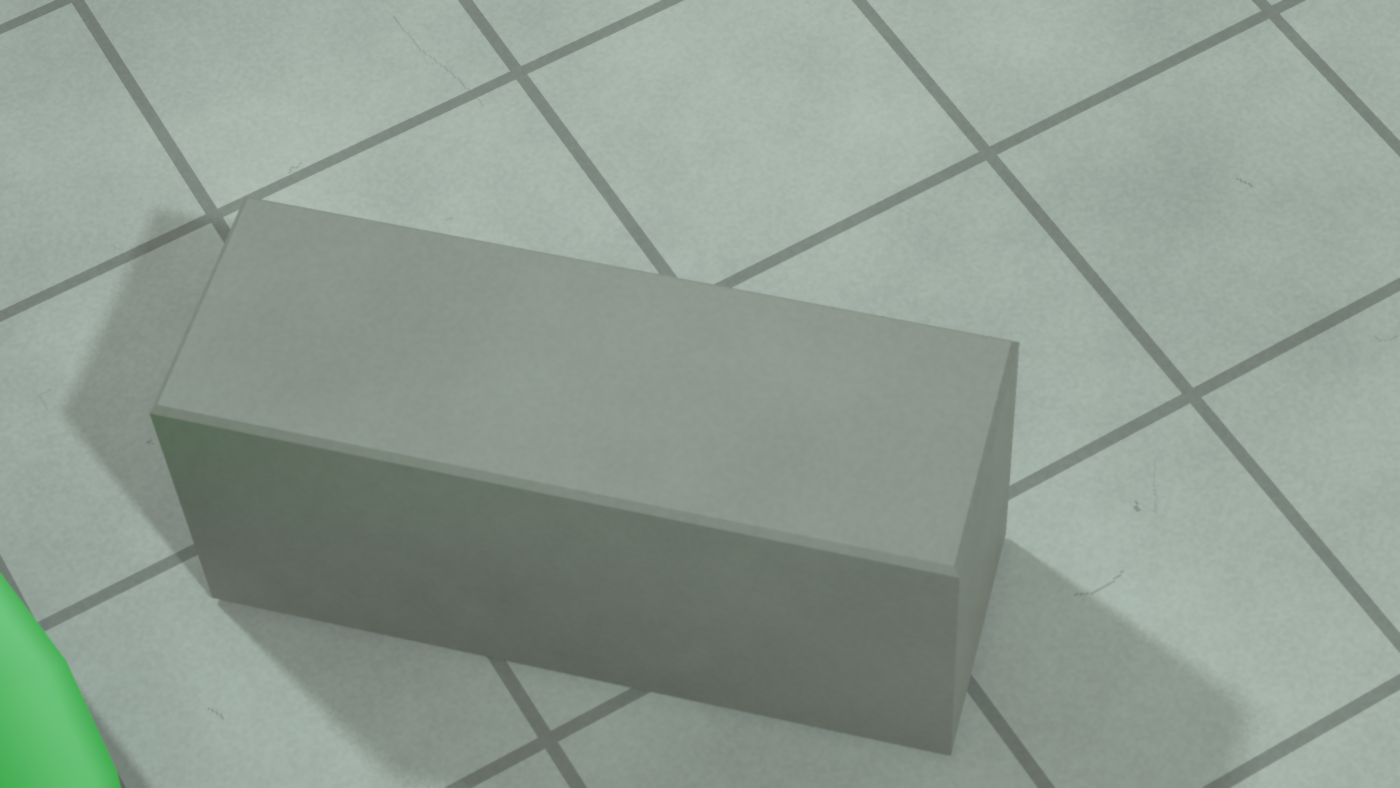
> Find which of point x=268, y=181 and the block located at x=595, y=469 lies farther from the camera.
point x=268, y=181
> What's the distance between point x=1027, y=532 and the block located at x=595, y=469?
2.7 in
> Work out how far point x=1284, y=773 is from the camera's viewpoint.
14.4 in
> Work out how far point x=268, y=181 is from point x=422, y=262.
2.8 in
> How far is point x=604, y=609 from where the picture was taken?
14.2 in
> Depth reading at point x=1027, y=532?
15.2 in
